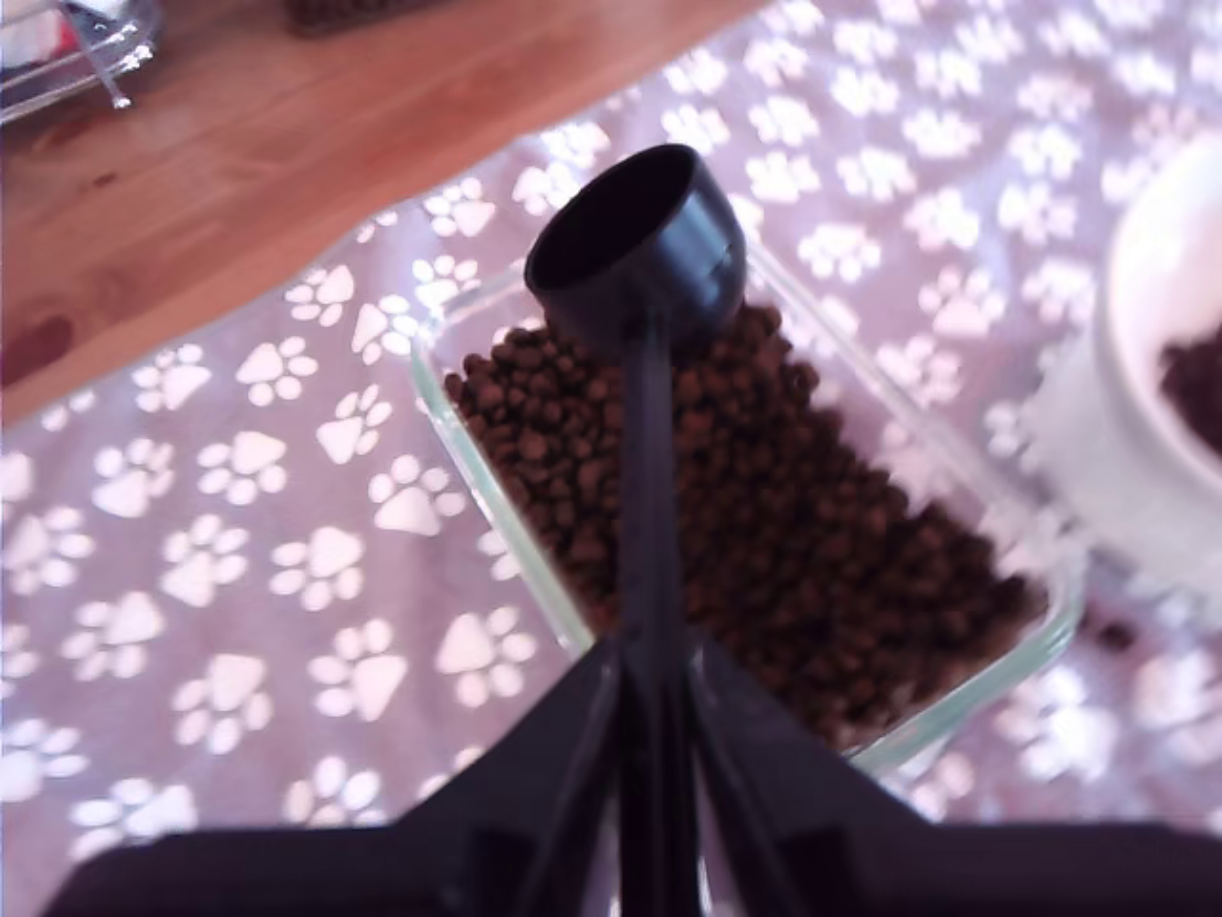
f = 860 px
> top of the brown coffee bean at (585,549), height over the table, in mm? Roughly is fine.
38 millimetres
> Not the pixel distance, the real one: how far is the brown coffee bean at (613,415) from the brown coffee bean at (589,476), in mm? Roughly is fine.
22 millimetres
